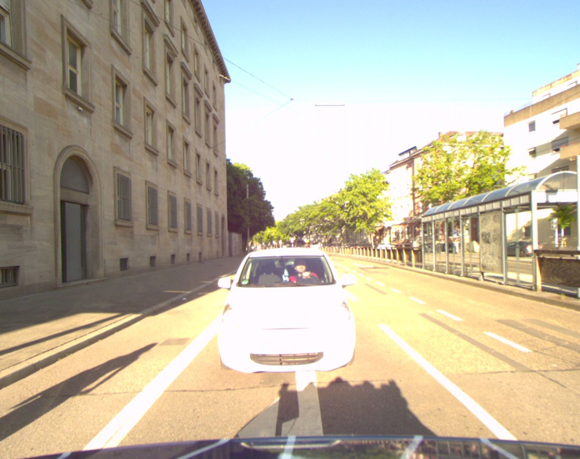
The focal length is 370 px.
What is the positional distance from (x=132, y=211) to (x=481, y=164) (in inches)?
1444

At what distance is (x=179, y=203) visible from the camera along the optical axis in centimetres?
2444

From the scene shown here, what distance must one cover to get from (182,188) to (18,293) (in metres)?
15.8

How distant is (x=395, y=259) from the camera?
2298 centimetres

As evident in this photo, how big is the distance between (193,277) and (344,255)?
82.7 feet

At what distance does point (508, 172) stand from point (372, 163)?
29357 millimetres

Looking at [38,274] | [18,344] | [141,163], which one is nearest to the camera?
[18,344]

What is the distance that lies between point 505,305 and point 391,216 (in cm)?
5688

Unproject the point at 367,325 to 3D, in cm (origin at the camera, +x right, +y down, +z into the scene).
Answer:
(157, 192, 738)

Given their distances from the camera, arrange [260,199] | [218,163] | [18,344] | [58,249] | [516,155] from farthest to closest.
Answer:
[260,199]
[516,155]
[218,163]
[58,249]
[18,344]

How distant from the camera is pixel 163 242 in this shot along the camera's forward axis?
21.3 m

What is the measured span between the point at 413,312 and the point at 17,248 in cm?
1038

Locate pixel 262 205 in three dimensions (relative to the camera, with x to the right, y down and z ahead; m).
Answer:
(-4.34, -3.68, 60.24)

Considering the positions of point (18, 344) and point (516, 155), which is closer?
point (18, 344)

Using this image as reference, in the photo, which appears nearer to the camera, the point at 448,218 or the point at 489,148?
the point at 448,218

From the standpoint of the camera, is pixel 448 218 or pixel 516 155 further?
pixel 516 155

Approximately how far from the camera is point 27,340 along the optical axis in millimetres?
6416

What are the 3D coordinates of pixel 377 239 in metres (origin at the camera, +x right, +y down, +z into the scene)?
(17.83, 2.07, 75.87)

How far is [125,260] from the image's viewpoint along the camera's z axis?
1661 cm

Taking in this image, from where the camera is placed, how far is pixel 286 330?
13.2ft

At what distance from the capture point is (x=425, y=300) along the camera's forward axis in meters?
9.93

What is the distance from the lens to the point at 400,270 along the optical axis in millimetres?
19415

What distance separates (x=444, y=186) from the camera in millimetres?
40965
